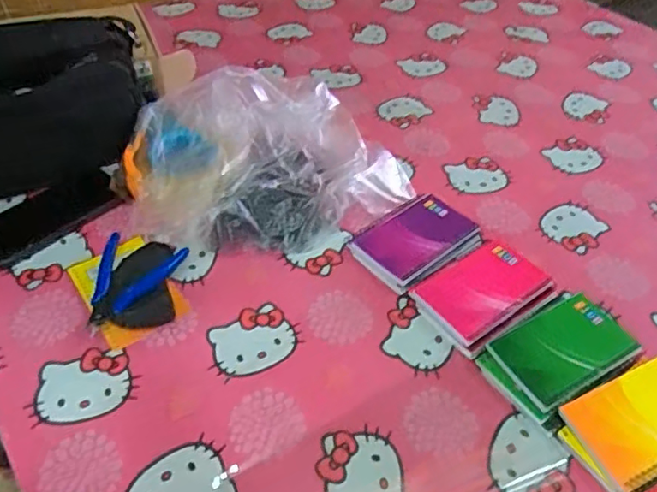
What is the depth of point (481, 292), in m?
0.60
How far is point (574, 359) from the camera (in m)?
0.55
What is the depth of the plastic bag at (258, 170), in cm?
70.6
